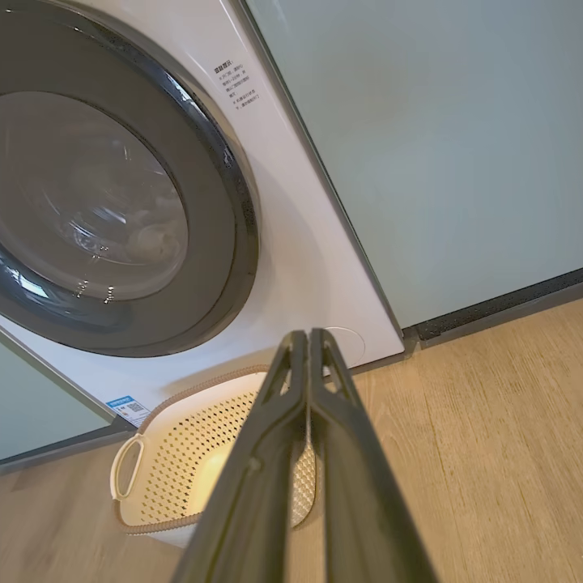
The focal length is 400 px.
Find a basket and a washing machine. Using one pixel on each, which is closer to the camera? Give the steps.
Basket: pixel (185, 438), depth: about 73.0 cm
Washing machine: pixel (55, 140), depth: about 47.5 cm
Comparison: 47.5 < 73.0
Closer: washing machine
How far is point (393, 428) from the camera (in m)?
0.64
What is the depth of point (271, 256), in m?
0.57
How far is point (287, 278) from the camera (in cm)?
60.1
